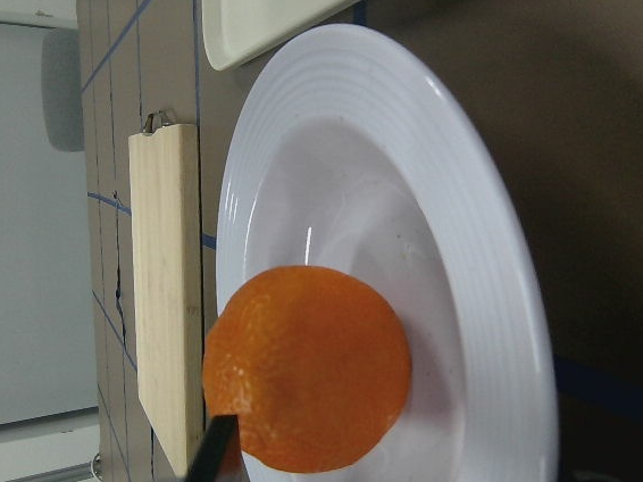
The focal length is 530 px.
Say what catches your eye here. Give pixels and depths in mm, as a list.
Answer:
- orange (312, 370): 157 mm

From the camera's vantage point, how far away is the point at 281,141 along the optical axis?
225mm

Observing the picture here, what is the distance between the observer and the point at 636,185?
0.12 metres

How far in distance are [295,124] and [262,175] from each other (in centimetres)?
4.3

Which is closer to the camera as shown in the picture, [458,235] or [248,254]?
[458,235]

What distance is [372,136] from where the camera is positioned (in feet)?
0.54

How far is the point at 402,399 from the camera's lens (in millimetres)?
177

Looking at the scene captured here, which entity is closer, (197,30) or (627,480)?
(627,480)

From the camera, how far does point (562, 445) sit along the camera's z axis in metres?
0.14

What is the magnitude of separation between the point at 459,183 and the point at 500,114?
0.136 feet

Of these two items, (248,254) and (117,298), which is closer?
(248,254)

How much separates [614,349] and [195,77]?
15.00 inches

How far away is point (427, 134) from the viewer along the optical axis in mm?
136

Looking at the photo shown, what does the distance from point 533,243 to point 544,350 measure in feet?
0.16

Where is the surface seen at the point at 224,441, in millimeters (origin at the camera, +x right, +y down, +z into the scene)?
(-25, 52, 136)

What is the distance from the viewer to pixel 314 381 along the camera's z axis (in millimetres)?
156

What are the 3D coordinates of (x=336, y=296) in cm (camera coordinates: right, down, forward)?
(0.5, 1.8, 17.2)

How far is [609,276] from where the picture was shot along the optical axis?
0.417ft
